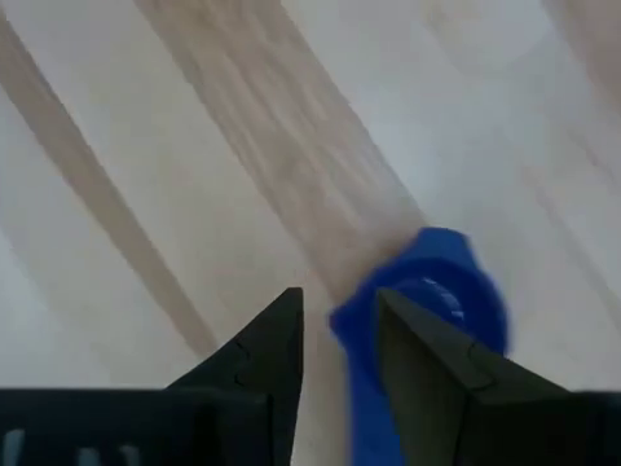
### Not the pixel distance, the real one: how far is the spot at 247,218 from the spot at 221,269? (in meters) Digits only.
0.021

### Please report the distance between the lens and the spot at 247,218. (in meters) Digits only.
0.150

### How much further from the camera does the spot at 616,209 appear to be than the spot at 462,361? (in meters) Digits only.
0.095

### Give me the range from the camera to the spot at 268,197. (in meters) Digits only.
0.151

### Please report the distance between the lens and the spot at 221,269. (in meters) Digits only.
0.149

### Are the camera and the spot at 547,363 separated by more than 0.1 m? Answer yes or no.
yes

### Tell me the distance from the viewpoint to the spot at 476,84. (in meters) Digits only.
0.159

